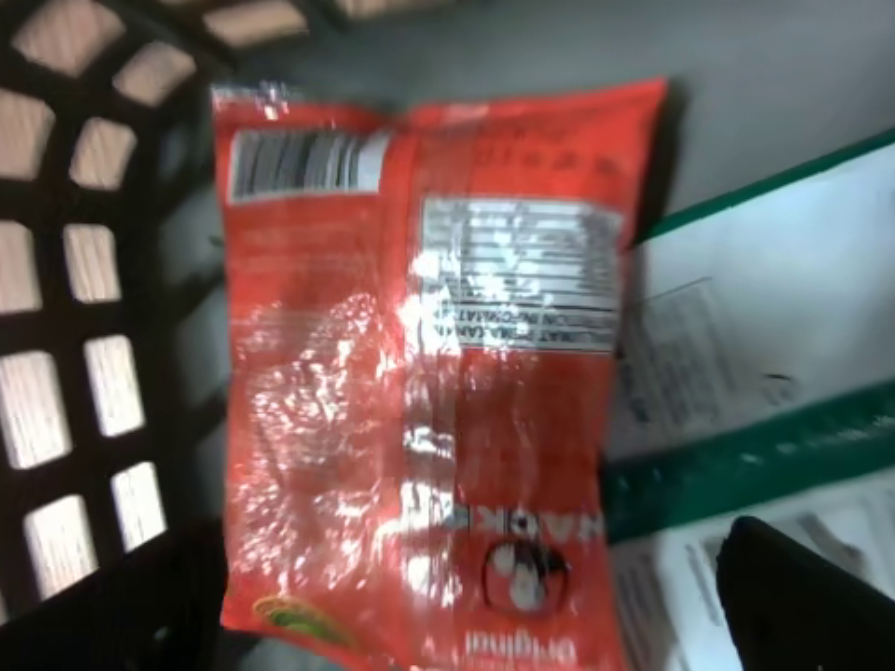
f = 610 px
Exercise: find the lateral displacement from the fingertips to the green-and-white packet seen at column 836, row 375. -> Right 8.5 cm.
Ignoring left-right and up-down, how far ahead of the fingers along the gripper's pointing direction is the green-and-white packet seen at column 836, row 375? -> 4.9 cm.
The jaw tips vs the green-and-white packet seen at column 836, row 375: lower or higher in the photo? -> Lower.
